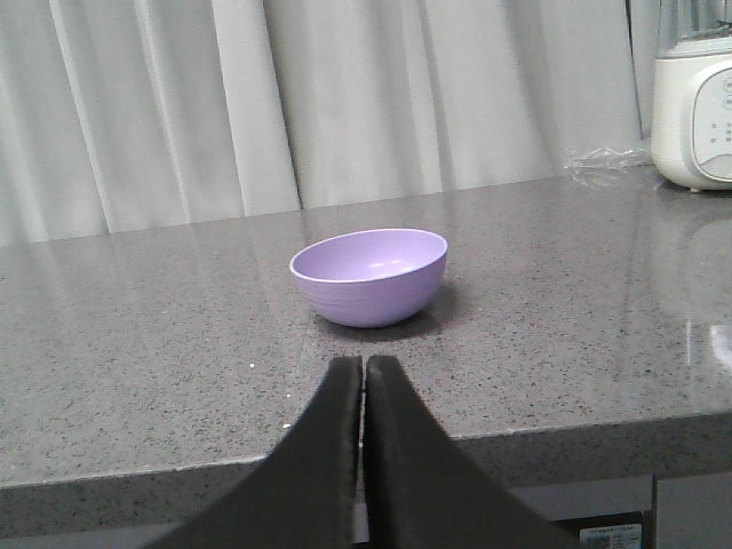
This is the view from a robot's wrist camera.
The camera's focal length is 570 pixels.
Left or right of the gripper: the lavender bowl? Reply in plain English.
Measured against the claw, the lavender bowl lies left.

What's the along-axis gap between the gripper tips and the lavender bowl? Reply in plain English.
Moving straight along its axis, the tool tip reaches the level of the lavender bowl after 38.8 cm.

